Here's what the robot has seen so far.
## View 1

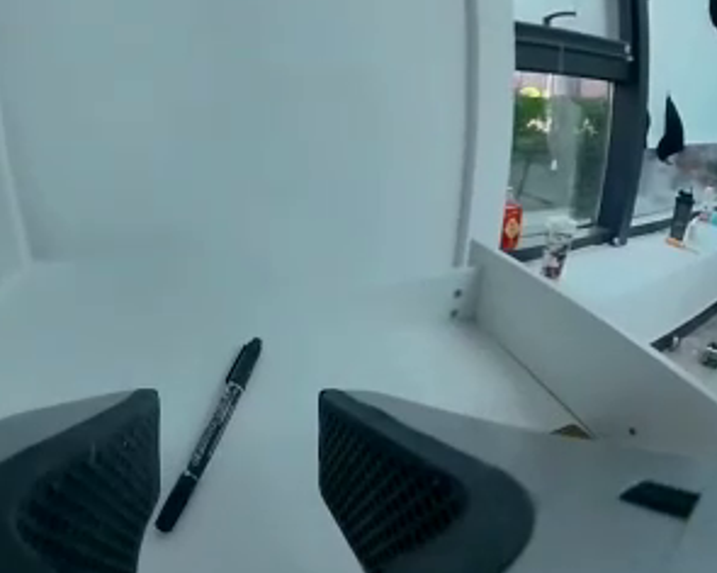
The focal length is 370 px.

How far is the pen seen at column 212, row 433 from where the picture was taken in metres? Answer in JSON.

{"result_m": 0.188}

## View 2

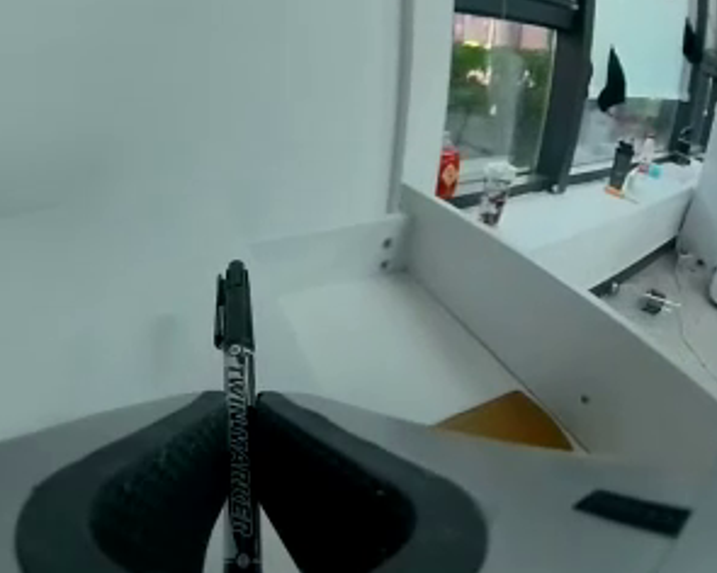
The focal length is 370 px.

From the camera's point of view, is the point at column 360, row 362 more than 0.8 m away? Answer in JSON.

{"result": false}

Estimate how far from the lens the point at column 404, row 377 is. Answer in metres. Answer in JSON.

{"result_m": 0.359}

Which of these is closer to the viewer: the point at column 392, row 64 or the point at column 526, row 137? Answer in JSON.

{"result": "point at column 392, row 64"}

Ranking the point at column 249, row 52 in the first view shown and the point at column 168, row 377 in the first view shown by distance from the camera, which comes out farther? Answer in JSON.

{"result": "point at column 249, row 52 in the first view shown"}

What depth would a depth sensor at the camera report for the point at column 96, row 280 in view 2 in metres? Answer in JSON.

{"result_m": 0.218}

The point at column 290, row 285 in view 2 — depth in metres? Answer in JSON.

{"result_m": 0.428}

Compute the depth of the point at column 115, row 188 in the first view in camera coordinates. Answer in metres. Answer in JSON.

{"result_m": 0.438}

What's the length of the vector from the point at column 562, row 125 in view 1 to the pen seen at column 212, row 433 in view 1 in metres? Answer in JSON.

{"result_m": 1.452}

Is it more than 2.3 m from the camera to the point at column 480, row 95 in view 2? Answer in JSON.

{"result": false}

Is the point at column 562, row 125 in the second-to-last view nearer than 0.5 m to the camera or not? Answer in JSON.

{"result": false}

